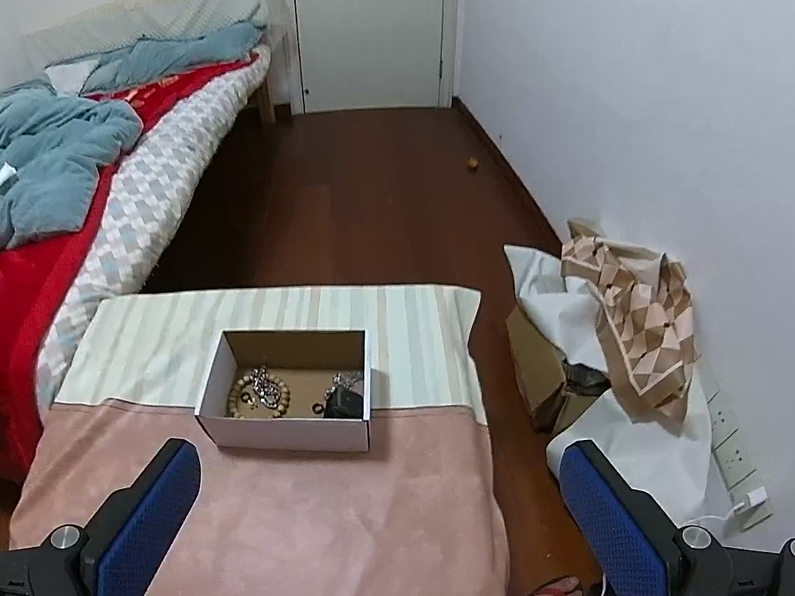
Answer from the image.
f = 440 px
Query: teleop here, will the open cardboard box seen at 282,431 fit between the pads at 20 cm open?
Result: Yes.
